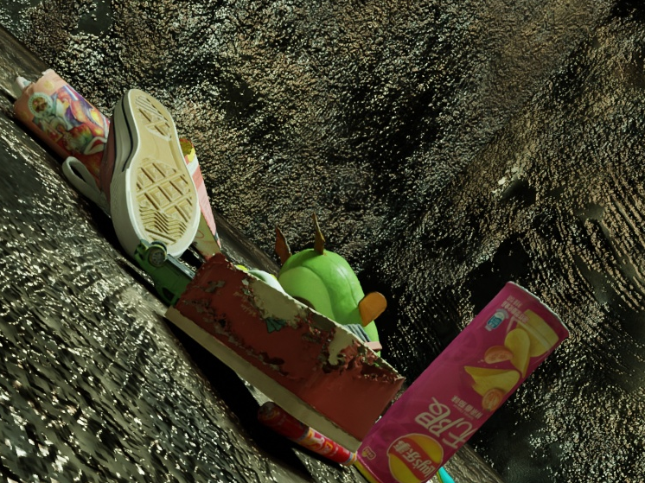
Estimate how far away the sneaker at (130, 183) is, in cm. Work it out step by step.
Opposite edges: (111, 119), (198, 229)
Actual size across the line of sight ≈ 13.9 cm
Apparent size = √((198 − 111)² + (229 − 119)²) = 140 px
Focal length ≈ 790 px
Distance from the camera = focal length × actual size / apparent size = 790 × 13.9 / 140 = 78.4 cm
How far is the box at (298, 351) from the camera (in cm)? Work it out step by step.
Opposite edges: (192, 279), (379, 418)
Actual size across the line of sight ≈ 16.6 cm
Apparent size = √((379 − 192)² + (418 − 279)²) = 233 px
Distance from the camera = focal length × actual size / apparent size = 790 × 16.6 / 233 = 56.3 cm
